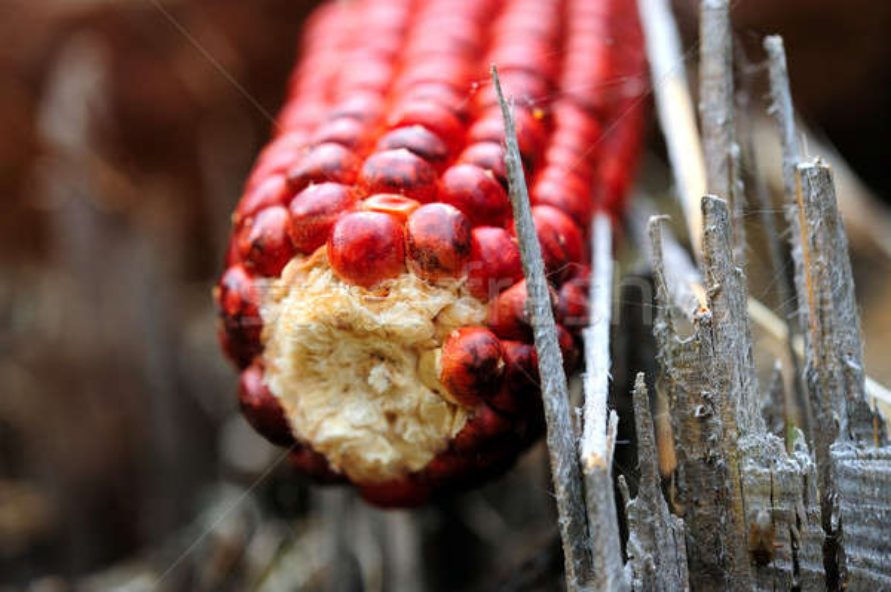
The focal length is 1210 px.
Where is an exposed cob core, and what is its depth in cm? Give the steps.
Pixel: (364, 367)
Edges: (296, 260), (420, 468)
Apparent size = √((420 - 296)² + (468 - 260)²) = 242 px
Actual size ≈ 2.5 cm
Depth = focal length × actual size / apparent size = 1210 × 2.5 / 242 = 12.5 cm
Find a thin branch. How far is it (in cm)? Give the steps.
Pixel: (599, 343)
Edges: (587, 471), (602, 212)
Apparent size = √((602 - 587)² + (471 - 212)²) = 259 px
Actual size ≈ 2.6 cm
Depth = focal length × actual size / apparent size = 1210 × 2.6 / 259 = 12.1 cm
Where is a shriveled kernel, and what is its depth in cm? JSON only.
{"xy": [471, 364], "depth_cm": 12.0}
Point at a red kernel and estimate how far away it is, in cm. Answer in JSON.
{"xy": [398, 175], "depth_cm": 12.7}
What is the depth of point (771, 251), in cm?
13.7
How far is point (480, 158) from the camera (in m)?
0.131
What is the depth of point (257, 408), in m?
0.132
